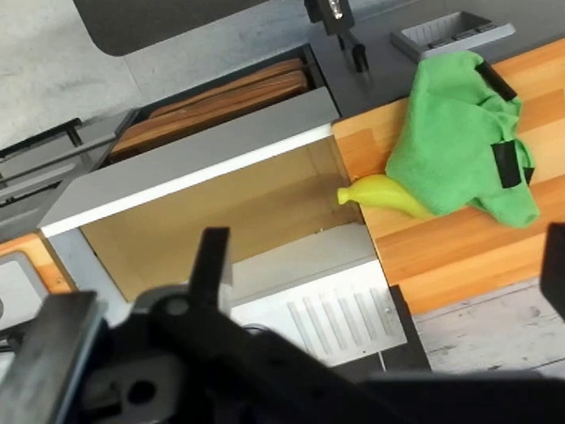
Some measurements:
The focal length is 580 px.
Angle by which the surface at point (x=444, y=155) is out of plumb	76 degrees
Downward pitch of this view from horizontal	65 degrees
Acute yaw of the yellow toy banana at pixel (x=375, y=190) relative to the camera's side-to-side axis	7 degrees
